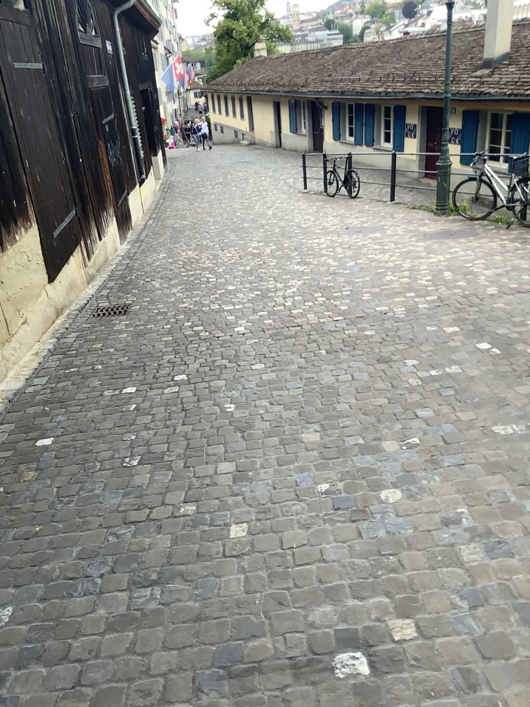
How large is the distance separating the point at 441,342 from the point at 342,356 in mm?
691

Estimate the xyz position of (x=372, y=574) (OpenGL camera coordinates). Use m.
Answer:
(0.37, -0.79, -2.02)

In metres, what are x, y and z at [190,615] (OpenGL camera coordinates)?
(-0.24, -0.90, -1.95)

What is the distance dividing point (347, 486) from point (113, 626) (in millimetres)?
1112

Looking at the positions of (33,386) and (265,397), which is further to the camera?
(33,386)

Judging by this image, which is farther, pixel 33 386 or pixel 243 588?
pixel 33 386

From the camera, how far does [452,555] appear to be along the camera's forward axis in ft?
6.76

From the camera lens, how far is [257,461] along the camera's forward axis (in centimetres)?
287

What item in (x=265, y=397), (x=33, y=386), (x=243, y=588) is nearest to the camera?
(x=243, y=588)

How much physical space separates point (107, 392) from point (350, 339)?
1.76 meters

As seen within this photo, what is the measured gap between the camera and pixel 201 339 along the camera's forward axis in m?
4.73

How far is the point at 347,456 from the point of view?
2.81 meters

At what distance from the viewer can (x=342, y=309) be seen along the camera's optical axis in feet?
16.1

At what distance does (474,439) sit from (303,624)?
53.6 inches

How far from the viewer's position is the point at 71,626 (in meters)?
1.96

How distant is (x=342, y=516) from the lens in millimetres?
2352

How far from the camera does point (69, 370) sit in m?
4.40

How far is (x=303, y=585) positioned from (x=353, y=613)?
0.69ft

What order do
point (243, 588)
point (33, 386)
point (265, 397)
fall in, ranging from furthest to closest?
1. point (33, 386)
2. point (265, 397)
3. point (243, 588)

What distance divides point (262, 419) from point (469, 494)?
1.26 meters

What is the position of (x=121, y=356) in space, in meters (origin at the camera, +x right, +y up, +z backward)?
(-1.11, -0.08, -4.55)

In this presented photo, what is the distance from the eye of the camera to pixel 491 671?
1.61 meters
